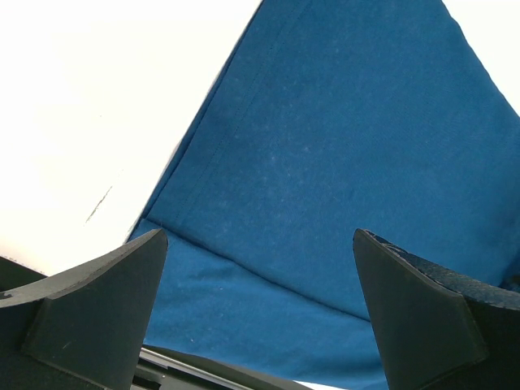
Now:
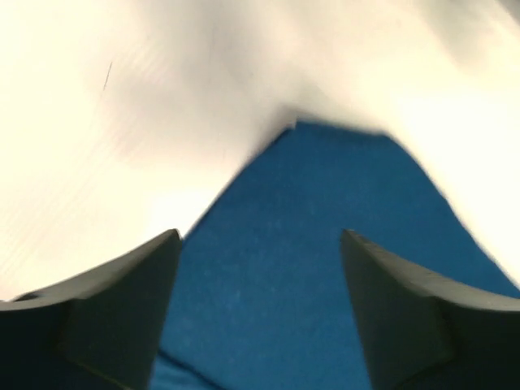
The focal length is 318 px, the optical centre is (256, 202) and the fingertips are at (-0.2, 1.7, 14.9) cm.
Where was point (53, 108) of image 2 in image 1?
out of view
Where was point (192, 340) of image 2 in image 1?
[231, 223]
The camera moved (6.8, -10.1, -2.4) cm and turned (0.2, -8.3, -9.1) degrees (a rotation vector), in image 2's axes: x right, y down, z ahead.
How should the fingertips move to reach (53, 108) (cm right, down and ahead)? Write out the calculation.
In image 1: out of view, so can't triangulate
Depth by eye ≈ 20.3 cm
Right of the camera = (x - centre x) × depth / focal length = (53 - 256) × 20.3 / 318 = -13.0 cm
Down from the camera = (y - centre y) × depth / focal length = (108 - 202) × 20.3 / 318 = -6.0 cm
Offset = (right, down, depth) - fingertips = (-13.0, -6.0, 20.3) - (-0.2, 1.7, 14.9) = (-12.8, -7.7, 5.4) cm
If I closed now, would that point be between the fingertips? no
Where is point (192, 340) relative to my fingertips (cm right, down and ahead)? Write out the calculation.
In image 1: (231, 223)
Lens distortion: small
Corrected for the turn = (231, 223) rotated by (-0.2, 8.3, 9.1) degrees = (274, 224)
Disparity in y = 224 - 340 = -116 px
Pixels from centre = 224 - 202 = 22 px
Depth = (focal length × move down - pixels from centre × move ahead) / disparity = (318 × (-10.1) - 22 × (-2.4)) / (-116) = (-3211.8 - (-52.8)) / (-116) = -3159 / (-116) = 27.2 cm
Right of the camera = (x - centre x) × depth / focal length = (192 - 256) × 27.2 / 318 = -5.5 cm
Down from the camera = (y - centre y) × depth / focal length = (340 - 202) × 27.2 / 318 = 11.8 cm
Offset = (right, down, depth) - fingertips = (-5.5, 11.8, 27.2) - (-0.2, 1.7, 14.9) = (-5.3, 10.1, 12.3) cm
If I closed now, would that point be between the fingertips? no
